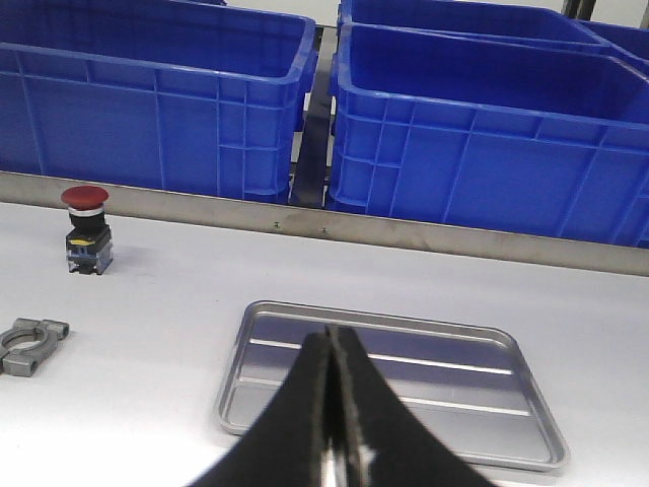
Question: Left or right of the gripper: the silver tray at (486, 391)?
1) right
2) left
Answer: 1

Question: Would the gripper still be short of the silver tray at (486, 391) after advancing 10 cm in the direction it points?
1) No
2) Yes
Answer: 2

